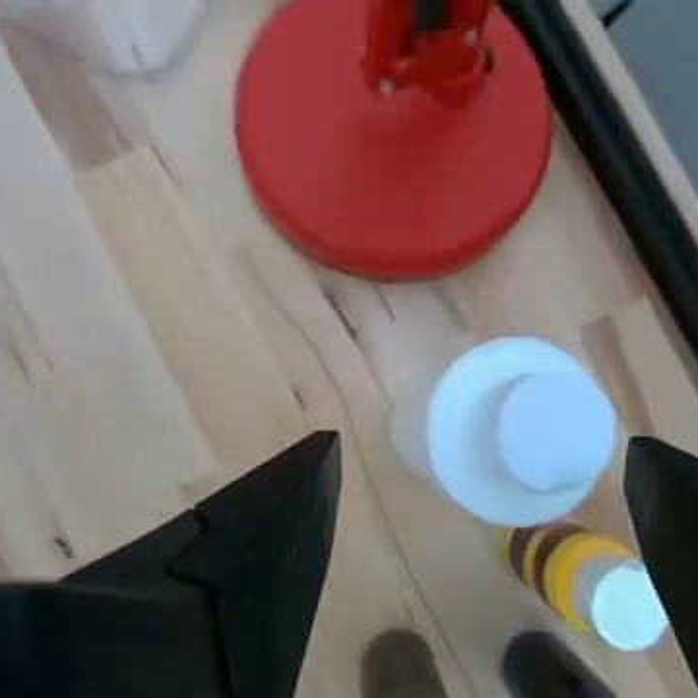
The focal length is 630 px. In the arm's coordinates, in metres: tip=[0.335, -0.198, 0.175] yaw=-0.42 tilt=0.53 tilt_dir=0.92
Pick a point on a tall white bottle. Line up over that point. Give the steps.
Tall white bottle: pixel (522, 431)
Where the gripper would land: (439, 456)
Offset right in the picture ~ 0.017 m
Offset up in the picture ~ 0.006 m
Picture right, in the arm's axes = (cos(yaw), sin(yaw)) = (cos(-0.42), sin(-0.42)) = (0.913, -0.408)
Picture up, in the arm's axes = (-sin(yaw), cos(yaw)) = (0.408, 0.913)
Move = offset right * picture right + offset up * picture up = 0.017 * (0.913, -0.408) + 0.006 * (0.408, 0.913) = (0.018, -0.001) m
Target = tip + move = (0.335, -0.198) + (0.018, -0.001) = (0.353, -0.199) m
Length of the move = sqrt(0.018**2 + (-0.001)**2) = 0.018 m
Lined up before the move (within 0.02 m)? 0.018 < 0.02, so yes
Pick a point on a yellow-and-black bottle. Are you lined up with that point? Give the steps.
Yellow-and-black bottle: pixel (584, 571)
Where the gripper would land: (439, 456)
Offset right in the picture ~ 0.059 m
Offset up in the picture ~ -0.039 m
Picture right, in the arm's axes = (cos(yaw), sin(yaw)) = (cos(-0.42), sin(-0.42)) = (0.913, -0.408)
Picture up, in the arm's axes = (-sin(yaw), cos(yaw)) = (0.408, 0.913)
Move = offset right * picture right + offset up * picture up = 0.059 * (0.913, -0.408) + (-0.039) * (0.408, 0.913) = (0.038, -0.060) m
Target = tip + move = (0.335, -0.198) + (0.038, -0.060) = (0.373, -0.258) m
Length of the move = sqrt(0.038**2 + (-0.060)**2) = 0.071 m
Lined up (within 0.02 m)? 0.071 >= 0.02, so no
